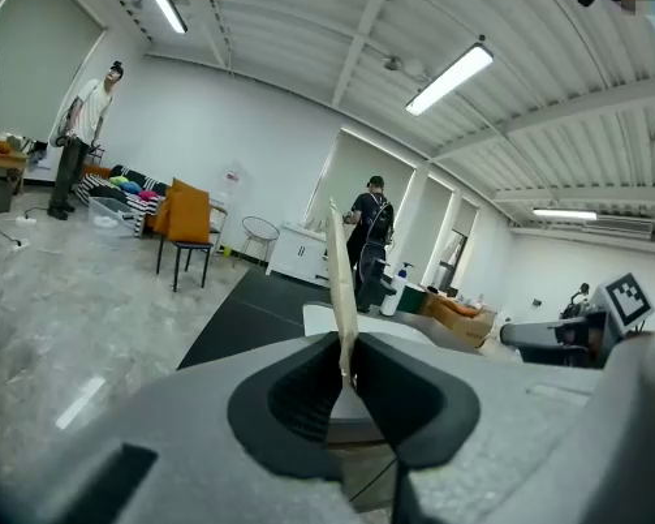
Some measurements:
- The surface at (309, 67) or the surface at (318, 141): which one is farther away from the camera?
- The surface at (318, 141).
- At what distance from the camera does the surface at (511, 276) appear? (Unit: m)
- 3.68 meters.
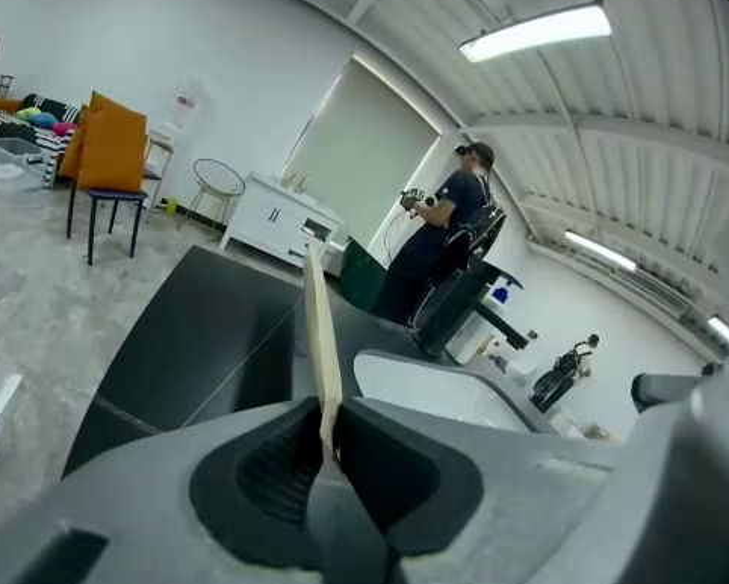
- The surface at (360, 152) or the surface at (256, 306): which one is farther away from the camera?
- The surface at (360, 152).
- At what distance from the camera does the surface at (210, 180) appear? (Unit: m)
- 1.94 meters.
